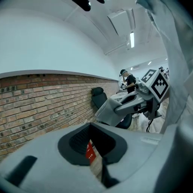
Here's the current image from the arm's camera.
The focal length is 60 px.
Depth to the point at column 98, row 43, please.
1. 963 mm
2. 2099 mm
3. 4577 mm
2.

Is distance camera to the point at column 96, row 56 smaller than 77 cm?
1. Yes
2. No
2.

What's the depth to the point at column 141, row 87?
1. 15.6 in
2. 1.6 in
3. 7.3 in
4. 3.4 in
3.

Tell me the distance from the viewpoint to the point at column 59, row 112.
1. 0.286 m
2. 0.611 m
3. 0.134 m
2.

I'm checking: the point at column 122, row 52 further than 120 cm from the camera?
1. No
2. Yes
2.

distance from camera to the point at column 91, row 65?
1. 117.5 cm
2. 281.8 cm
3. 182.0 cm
1.

